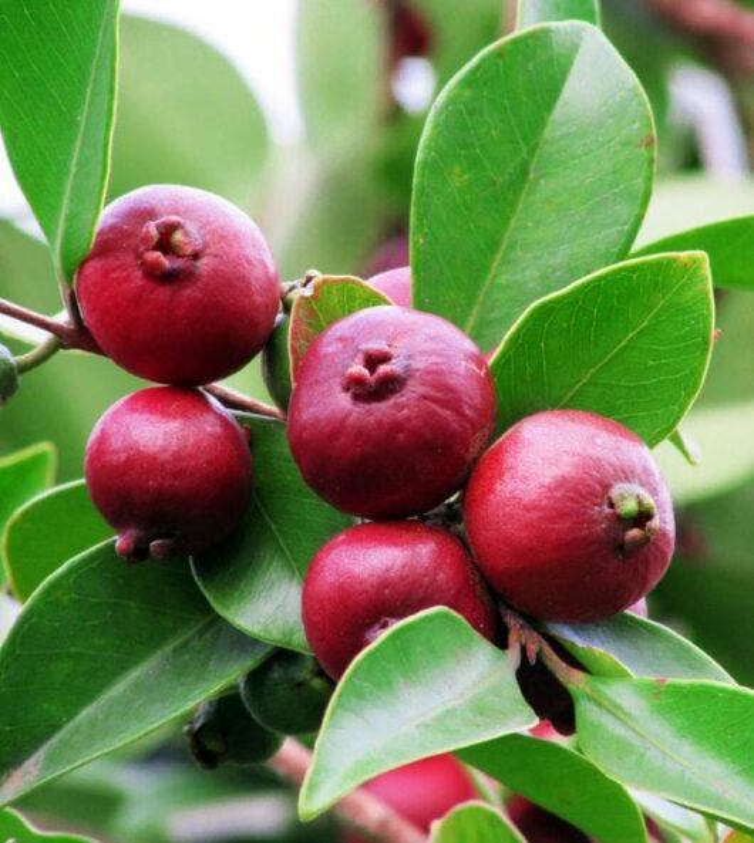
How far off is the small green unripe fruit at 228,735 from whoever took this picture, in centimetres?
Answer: approx. 33.2 cm
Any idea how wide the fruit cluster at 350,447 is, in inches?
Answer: approx. 3.1 in
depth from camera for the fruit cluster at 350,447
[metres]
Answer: approx. 0.295 m
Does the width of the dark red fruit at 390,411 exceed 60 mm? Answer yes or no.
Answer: no
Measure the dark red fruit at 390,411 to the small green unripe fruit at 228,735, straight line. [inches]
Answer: approx. 2.4 in
